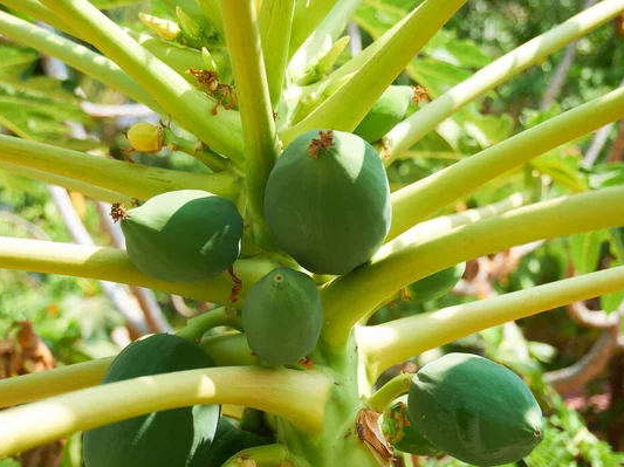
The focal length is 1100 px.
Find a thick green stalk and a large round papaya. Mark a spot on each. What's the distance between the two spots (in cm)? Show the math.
Thick green stalk: pixel (389, 391), depth ≈ 108.5 cm
Large round papaya: pixel (328, 201), depth ≈ 98.7 cm
Gap in the image plane ≈ 19.6 cm
Depth gap = 108.5 - 98.7 = 9.8 cm
Distance = √(gap in the image plane² + depth gap²) = √(19.6² + 9.8²) = 21.9 cm
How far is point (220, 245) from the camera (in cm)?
105.0
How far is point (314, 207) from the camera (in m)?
0.992
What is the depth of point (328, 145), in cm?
98.2
